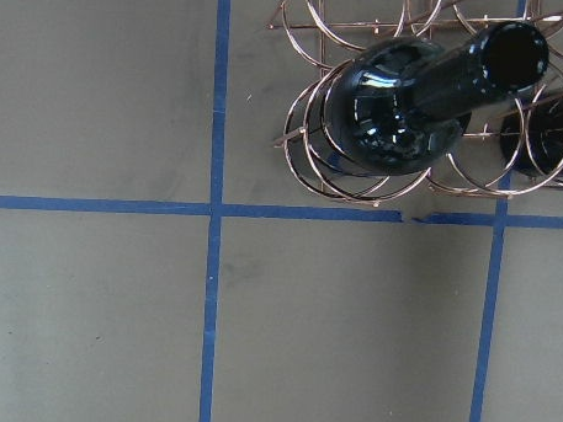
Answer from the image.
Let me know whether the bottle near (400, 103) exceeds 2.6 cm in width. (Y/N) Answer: Y.
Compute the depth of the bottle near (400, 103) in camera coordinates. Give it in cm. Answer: 27.3
